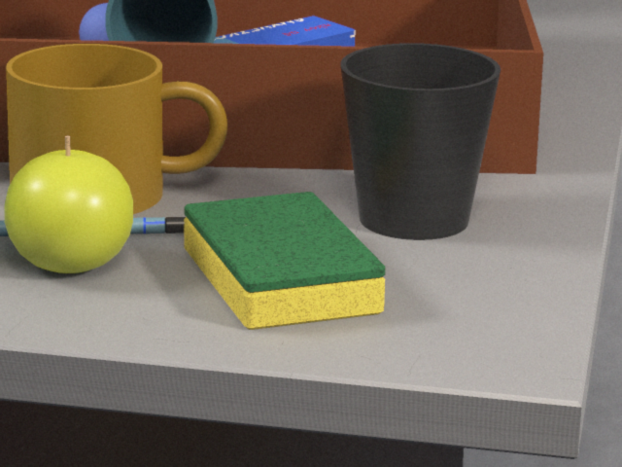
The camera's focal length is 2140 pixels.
Q1. Guess how far the sponge seen at [284, 260] is from the lens.
A1. 107.2 cm.

Q2. closer to camera: the surface at [129, 157] or the surface at [238, 8]?
A2. The surface at [129, 157].

Q3. For this image, determine the depth of the mug seen at [103, 112].
A3. 116.8 cm.

Q4. dist the sponge seen at [284, 260] to the cup seen at [417, 135]?
A4. 11.8 cm.

